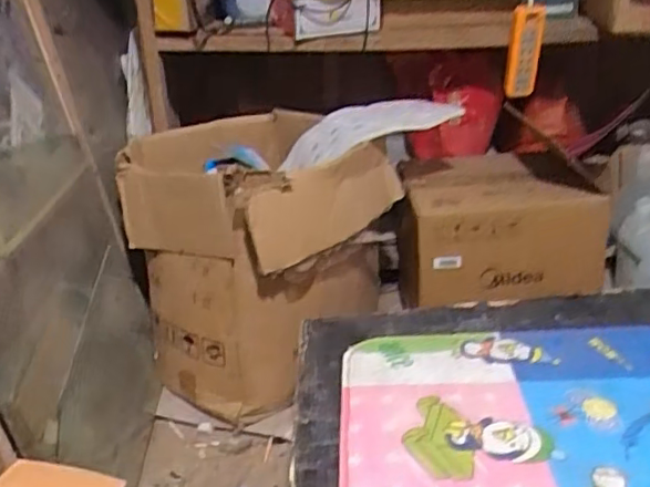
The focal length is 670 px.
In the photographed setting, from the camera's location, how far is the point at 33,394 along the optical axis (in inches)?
34.68

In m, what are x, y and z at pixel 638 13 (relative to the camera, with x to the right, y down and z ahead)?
(0.592, -0.434, 1.248)

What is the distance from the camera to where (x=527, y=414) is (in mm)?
731

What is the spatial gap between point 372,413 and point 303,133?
717mm

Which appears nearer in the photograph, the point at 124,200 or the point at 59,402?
the point at 59,402

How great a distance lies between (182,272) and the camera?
115.3 cm

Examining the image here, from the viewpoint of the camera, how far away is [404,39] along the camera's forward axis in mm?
1337

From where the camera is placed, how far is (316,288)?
1134mm

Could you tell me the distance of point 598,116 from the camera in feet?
5.474

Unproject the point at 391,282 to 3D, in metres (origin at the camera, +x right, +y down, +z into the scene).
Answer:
(0.161, 0.095, 1.612)

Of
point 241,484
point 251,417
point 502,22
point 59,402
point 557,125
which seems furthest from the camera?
point 557,125

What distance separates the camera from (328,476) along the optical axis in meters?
0.686

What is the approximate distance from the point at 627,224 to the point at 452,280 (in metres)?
0.497

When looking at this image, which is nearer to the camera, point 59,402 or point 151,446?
point 59,402

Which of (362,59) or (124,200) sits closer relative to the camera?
(124,200)

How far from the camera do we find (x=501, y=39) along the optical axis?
4.505 ft

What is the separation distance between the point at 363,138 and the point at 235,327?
1.312ft

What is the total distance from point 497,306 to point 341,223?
0.277m

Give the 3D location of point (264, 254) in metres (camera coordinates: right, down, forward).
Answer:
(-0.094, 0.016, 1.032)

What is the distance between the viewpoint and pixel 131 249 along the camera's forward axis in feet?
3.924

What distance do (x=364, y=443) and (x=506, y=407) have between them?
0.543ft

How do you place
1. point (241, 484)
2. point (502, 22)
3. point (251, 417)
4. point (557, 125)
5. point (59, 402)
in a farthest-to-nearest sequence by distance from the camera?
point (557, 125) → point (502, 22) → point (251, 417) → point (241, 484) → point (59, 402)

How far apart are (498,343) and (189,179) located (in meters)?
0.541
